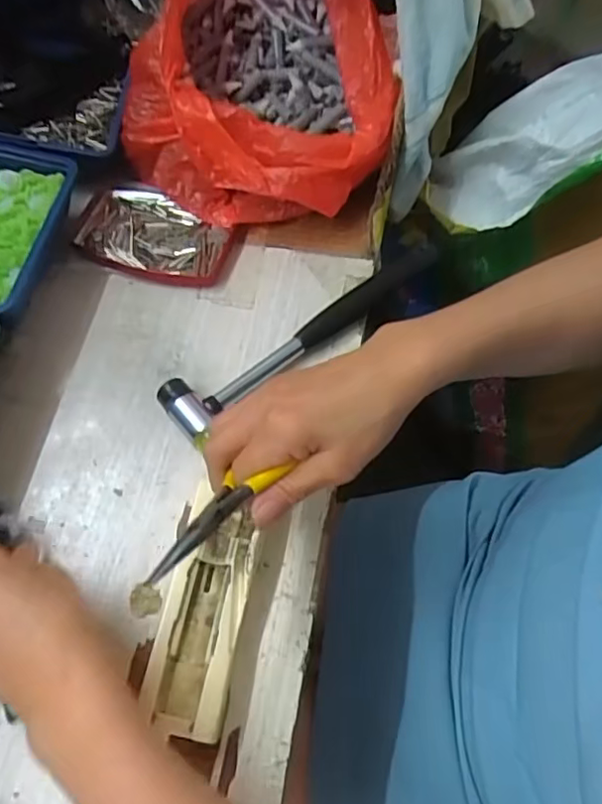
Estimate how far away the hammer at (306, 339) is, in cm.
44.5
